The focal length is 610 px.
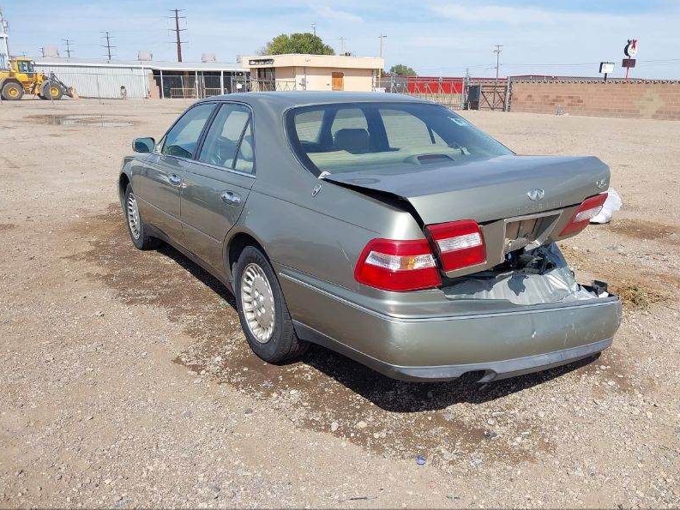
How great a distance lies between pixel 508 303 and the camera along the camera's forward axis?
3.03m

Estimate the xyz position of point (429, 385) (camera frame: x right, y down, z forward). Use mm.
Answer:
(531, 776, 3621)

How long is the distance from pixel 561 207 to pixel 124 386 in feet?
8.74

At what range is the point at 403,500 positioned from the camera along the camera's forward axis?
2.66 meters

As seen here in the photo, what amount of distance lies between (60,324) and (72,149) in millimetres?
11811

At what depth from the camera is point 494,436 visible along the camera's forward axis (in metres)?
3.13

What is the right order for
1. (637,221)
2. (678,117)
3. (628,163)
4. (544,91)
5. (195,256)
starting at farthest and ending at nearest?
(544,91) → (678,117) → (628,163) → (637,221) → (195,256)

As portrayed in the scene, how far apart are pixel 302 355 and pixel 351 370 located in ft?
1.06

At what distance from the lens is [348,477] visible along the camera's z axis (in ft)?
9.19

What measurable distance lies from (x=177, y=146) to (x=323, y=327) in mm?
2630

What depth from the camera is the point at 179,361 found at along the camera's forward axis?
3.92 meters

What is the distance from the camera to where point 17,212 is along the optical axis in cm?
807

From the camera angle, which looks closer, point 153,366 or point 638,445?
point 638,445

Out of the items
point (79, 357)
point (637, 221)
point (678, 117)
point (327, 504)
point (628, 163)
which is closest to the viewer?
point (327, 504)

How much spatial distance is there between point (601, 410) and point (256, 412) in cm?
190

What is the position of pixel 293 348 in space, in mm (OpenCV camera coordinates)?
(-276, 556, 3626)

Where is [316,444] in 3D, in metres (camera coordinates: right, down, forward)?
(-0.12, 0.95, 3.05)

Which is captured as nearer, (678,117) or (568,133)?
(568,133)

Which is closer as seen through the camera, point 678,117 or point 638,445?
point 638,445

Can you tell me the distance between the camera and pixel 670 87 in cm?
3159

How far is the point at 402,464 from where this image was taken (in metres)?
2.91

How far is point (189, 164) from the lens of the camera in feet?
15.2

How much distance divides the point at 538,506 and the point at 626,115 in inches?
1402
